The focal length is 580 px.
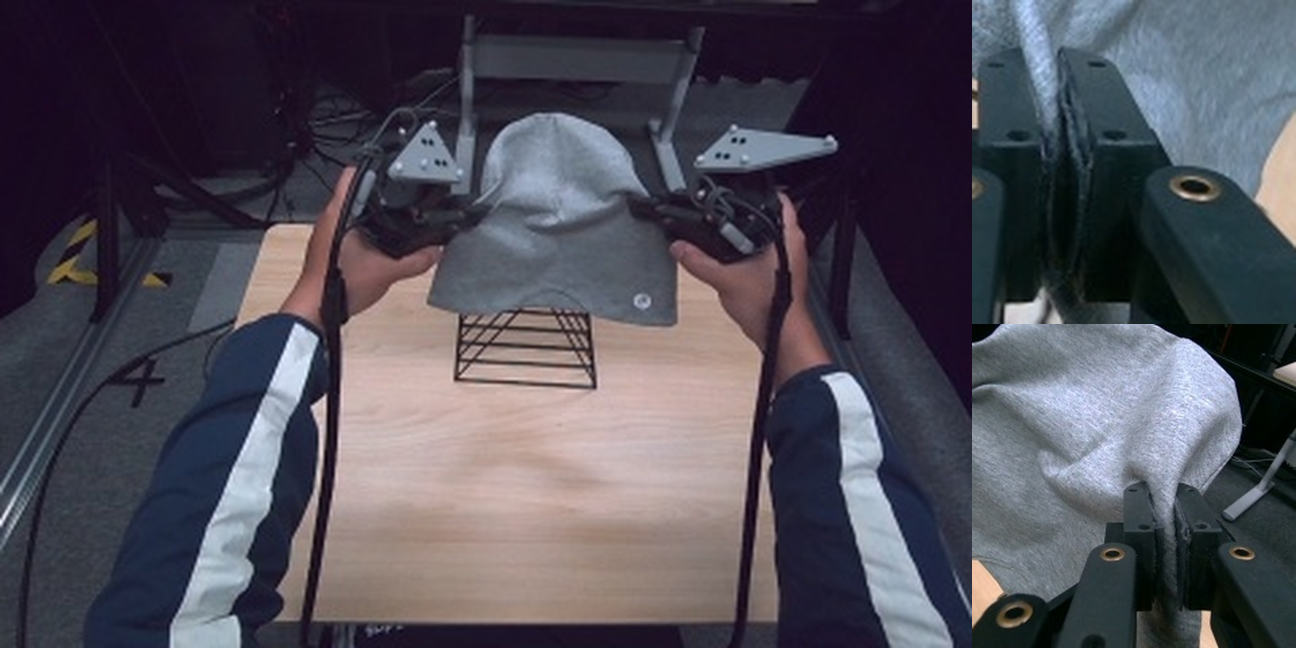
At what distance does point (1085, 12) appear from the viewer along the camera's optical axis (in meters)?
0.150

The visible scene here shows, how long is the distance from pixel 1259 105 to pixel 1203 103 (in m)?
0.031

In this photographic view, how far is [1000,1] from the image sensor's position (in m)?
0.125

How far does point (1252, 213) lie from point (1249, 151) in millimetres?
142

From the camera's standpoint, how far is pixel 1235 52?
206mm

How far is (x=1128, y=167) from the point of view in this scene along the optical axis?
0.284ft

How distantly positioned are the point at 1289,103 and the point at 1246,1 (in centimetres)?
4.4

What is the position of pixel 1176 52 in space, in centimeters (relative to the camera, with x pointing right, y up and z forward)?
(1.2, 3.3, 18.1)

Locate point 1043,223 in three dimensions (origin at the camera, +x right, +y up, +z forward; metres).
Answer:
(-0.015, -0.010, 0.093)

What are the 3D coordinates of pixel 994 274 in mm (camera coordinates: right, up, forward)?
(-15, -12, 61)

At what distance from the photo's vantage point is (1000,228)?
0.224ft

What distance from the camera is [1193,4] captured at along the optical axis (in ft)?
0.610

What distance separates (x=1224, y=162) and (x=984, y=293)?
0.157 m

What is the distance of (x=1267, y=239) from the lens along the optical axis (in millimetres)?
72

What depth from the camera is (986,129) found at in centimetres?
8.6

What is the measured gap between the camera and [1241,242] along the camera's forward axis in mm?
71
